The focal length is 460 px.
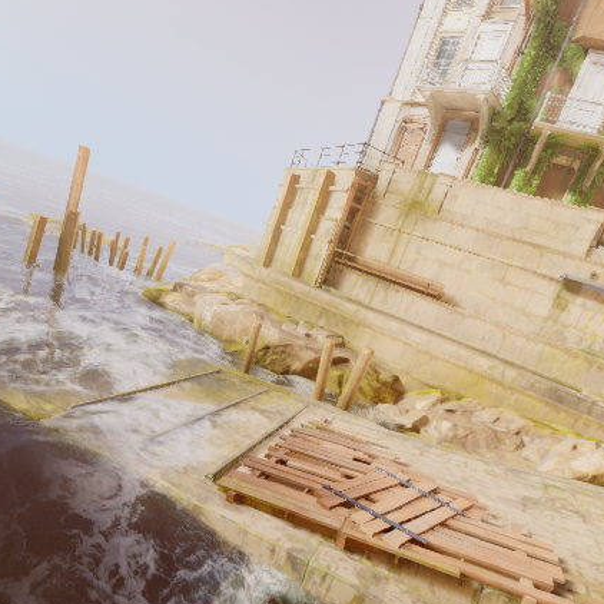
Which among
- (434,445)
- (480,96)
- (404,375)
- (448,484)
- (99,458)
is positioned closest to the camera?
(99,458)

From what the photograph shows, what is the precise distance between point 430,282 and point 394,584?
12.8 meters

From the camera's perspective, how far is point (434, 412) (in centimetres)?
1460

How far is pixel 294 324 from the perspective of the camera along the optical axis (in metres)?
17.9

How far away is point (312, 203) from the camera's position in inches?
837

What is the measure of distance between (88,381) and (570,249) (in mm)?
15592

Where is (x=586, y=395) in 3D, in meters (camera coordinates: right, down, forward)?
(8.88, 3.03, 14.46)

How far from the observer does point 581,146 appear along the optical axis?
20.4m

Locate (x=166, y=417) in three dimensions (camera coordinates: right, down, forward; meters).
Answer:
(-2.95, 2.54, 9.59)

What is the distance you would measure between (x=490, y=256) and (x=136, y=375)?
12.9 meters

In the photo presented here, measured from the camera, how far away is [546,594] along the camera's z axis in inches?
227

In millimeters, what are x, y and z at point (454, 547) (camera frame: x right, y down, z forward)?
(2279, 3693, 6531)

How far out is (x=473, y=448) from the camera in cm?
1321

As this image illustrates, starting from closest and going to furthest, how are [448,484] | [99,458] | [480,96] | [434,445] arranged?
[99,458] < [448,484] < [434,445] < [480,96]

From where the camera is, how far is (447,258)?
1812cm

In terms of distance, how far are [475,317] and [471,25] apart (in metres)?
14.8

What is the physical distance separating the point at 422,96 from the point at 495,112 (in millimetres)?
3438

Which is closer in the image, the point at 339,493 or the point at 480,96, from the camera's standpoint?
the point at 339,493

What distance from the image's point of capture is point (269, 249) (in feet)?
81.6

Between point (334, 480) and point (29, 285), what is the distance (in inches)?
659

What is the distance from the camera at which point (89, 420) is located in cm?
834

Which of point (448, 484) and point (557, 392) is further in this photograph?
point (557, 392)
